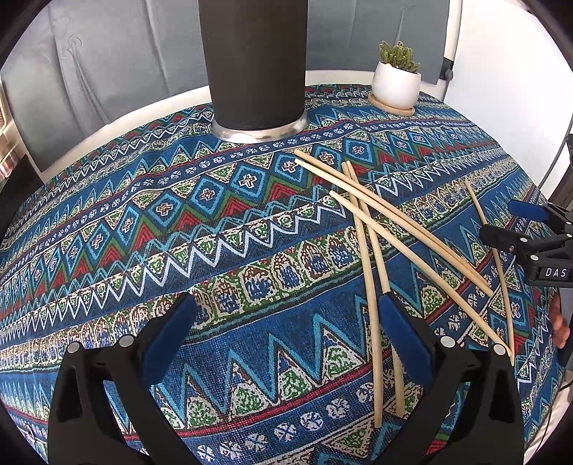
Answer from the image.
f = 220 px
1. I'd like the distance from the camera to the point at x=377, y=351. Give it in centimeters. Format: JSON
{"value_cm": 10}
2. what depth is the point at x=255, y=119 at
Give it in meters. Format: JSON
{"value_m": 0.20}
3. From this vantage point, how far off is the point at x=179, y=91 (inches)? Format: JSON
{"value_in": 13}
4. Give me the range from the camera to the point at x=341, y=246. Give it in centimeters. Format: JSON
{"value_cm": 14}
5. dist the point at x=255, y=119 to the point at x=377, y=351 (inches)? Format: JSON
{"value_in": 9}
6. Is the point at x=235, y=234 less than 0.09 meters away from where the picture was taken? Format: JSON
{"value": false}
